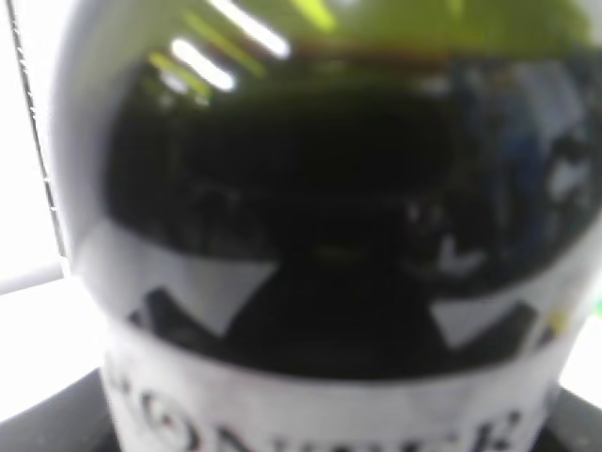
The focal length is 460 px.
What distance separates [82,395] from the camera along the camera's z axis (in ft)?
0.248

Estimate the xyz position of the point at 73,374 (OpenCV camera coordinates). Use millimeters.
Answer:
(-106, 74, 215)

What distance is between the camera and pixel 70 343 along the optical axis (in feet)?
0.755

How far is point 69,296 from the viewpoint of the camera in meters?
0.265

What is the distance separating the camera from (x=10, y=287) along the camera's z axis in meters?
0.259

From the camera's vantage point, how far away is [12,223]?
0.967ft

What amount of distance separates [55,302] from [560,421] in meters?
0.256

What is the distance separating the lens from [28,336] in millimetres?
228

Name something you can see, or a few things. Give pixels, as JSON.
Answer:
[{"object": "wine bottle", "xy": [321, 235]}]

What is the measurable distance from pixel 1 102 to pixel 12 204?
7.0 centimetres

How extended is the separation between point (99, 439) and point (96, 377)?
0.069 ft

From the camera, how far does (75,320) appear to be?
0.246 metres

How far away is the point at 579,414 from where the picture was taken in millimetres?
71

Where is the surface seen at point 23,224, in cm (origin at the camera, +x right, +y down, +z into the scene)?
(-18.0, 0.7, 29.9)
